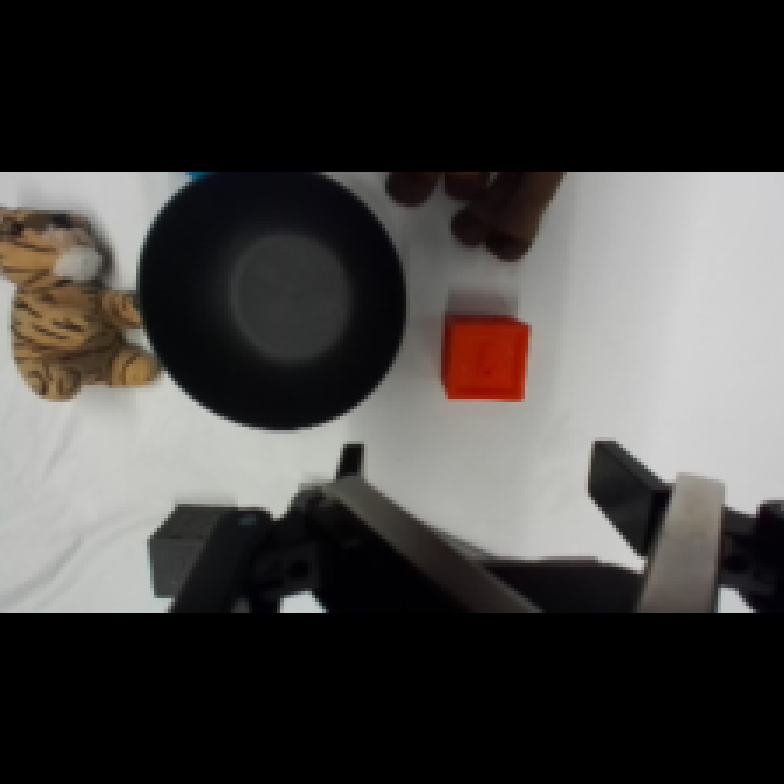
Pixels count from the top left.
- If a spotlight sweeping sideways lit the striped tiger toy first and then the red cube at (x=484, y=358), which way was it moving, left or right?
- right
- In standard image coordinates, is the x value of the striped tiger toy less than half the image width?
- yes
